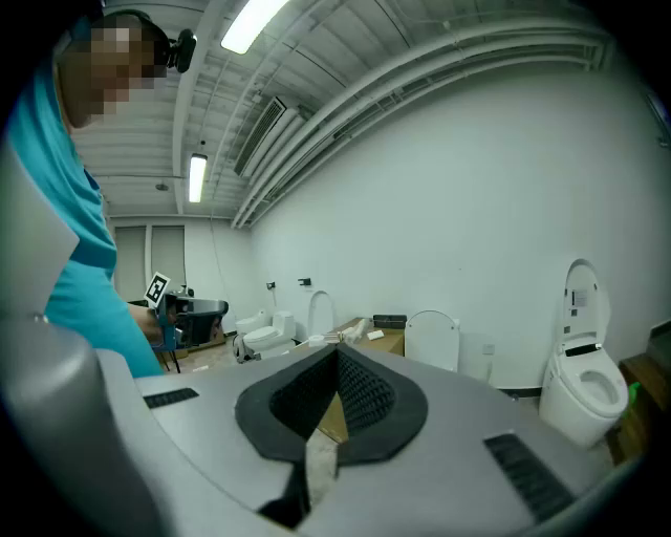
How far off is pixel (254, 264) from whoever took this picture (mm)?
Its depth is about 3621 mm.
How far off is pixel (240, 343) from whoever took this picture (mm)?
Its depth is about 1957 mm.
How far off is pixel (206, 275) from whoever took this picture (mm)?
Its depth is about 2893 mm.
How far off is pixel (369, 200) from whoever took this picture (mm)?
Its depth is about 1442 mm.
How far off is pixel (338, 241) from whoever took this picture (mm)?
Its depth is about 1745 mm.
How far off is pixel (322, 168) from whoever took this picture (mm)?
Its depth is about 1858 mm.
